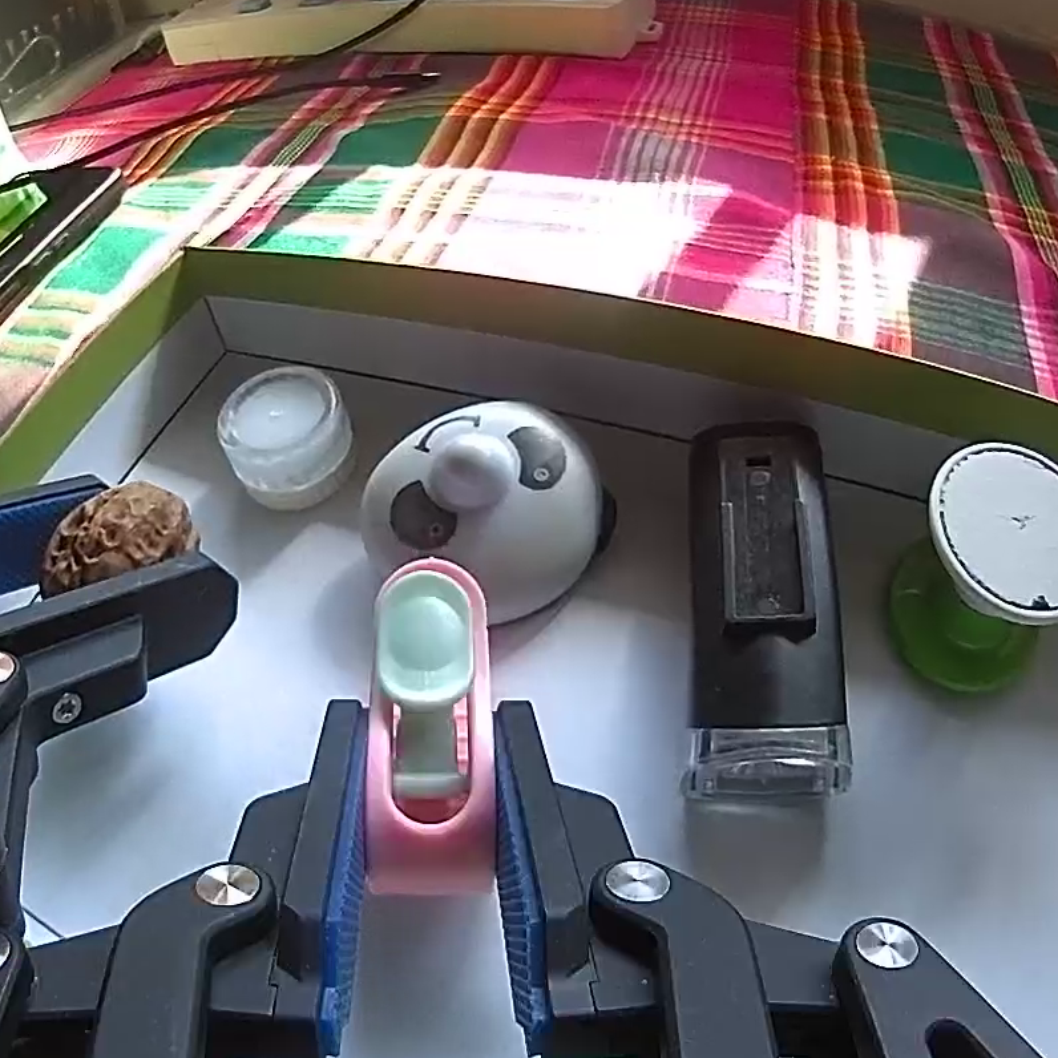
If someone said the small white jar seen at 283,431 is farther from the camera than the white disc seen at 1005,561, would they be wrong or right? Right
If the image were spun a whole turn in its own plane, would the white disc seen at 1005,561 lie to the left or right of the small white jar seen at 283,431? Right
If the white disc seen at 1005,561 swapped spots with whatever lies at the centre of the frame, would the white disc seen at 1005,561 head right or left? Left
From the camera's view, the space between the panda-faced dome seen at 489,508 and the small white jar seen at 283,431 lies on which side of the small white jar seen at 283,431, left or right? Right
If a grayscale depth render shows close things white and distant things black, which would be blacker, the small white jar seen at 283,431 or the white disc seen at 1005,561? The small white jar
